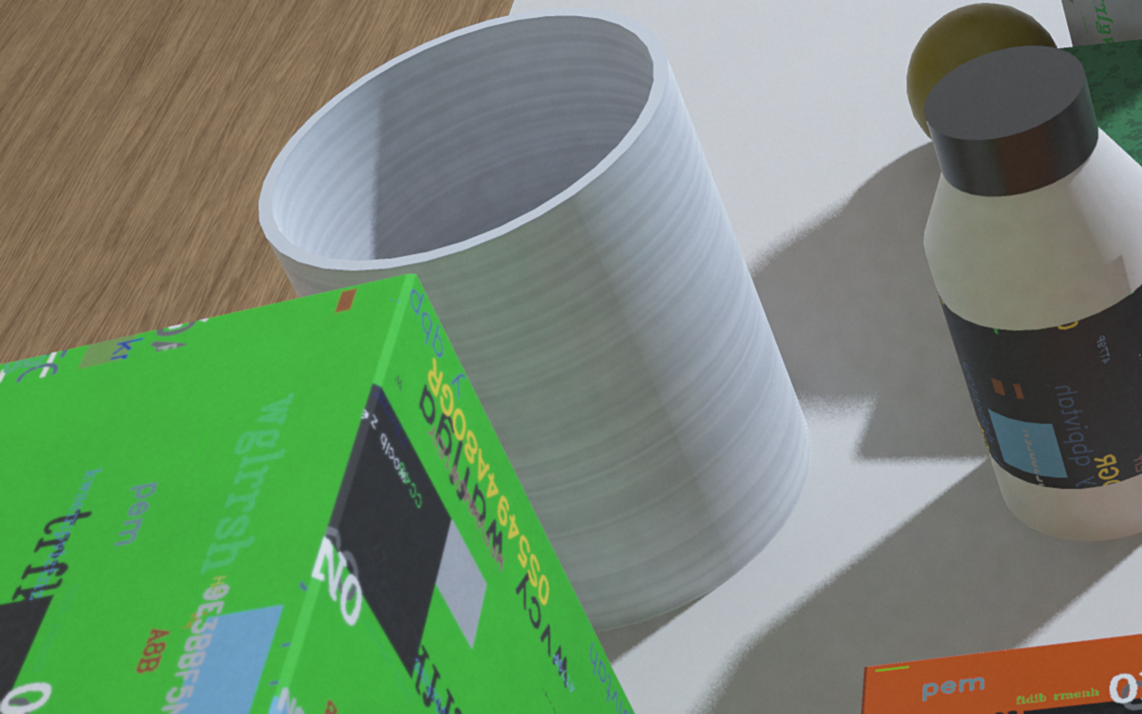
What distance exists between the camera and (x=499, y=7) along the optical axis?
2.446 meters

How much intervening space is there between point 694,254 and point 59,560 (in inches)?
8.40

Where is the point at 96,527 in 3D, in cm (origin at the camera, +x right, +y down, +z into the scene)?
(-5.3, 1.9, 23.4)

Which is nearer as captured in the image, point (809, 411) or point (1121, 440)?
point (1121, 440)

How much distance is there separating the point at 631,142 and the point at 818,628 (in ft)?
0.361

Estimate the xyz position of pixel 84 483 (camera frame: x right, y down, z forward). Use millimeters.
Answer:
(-57, 15, 242)

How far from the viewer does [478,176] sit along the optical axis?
1.596ft

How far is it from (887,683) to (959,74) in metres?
0.117

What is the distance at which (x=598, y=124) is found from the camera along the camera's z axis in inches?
18.64

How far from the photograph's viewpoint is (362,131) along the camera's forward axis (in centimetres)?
46.8

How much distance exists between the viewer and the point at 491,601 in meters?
0.256

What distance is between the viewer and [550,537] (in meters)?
0.439

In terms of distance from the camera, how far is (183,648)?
21.1cm

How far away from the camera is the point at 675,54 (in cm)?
64.4

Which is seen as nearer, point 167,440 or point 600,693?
point 167,440

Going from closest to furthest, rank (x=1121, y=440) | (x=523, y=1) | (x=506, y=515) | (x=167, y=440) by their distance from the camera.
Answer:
(x=167, y=440)
(x=506, y=515)
(x=1121, y=440)
(x=523, y=1)

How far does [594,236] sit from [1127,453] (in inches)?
4.47
